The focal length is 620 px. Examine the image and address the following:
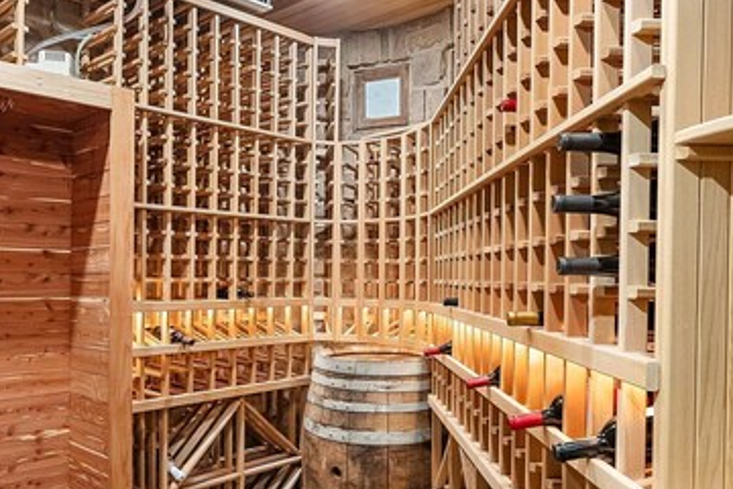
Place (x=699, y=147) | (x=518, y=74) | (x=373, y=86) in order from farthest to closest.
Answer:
(x=373, y=86)
(x=518, y=74)
(x=699, y=147)

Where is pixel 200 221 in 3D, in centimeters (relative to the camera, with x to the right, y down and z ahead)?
(-87, -12, 320)

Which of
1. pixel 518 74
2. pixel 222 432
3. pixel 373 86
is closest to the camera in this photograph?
pixel 518 74

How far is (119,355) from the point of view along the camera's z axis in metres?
2.67

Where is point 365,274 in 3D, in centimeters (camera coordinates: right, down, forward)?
(-1, 19, 377)

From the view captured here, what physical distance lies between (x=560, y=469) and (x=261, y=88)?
8.98ft

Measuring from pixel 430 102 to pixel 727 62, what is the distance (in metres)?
3.15

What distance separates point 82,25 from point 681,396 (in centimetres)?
324

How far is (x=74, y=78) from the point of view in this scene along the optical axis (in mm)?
2582

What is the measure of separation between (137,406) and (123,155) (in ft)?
3.73

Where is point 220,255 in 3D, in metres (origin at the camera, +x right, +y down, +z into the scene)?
(-0.78, 0.06, 3.29)

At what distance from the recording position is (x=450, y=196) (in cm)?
275

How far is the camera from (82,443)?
9.18 feet

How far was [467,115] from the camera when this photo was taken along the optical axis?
2506 millimetres

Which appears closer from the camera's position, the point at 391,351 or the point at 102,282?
the point at 102,282

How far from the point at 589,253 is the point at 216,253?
7.39 ft

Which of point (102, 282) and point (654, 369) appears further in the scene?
point (102, 282)

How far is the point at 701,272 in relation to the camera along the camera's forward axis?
99cm

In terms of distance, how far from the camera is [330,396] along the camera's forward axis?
2961 millimetres

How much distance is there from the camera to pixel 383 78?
426cm

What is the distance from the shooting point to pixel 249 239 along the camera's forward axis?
11.3ft

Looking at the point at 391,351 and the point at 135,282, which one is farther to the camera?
the point at 391,351

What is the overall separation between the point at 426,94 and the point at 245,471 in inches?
101
